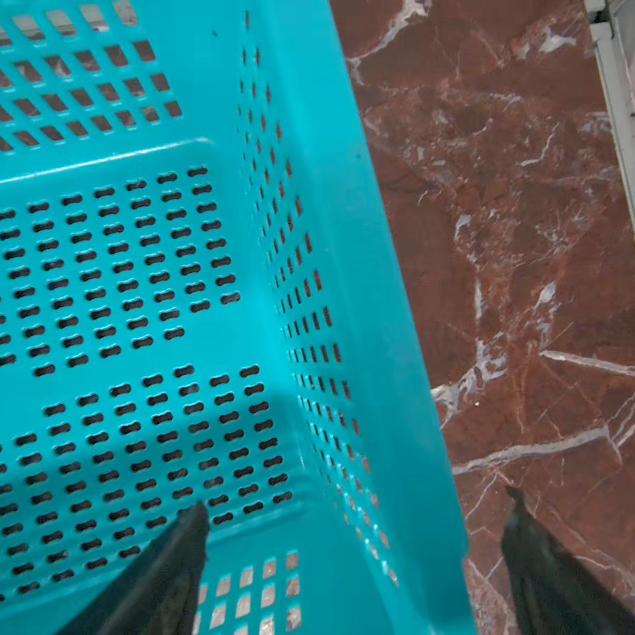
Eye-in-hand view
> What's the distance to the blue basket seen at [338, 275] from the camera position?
About 3 in
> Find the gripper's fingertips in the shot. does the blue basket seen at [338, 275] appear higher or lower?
Higher
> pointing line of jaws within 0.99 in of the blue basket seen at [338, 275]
No
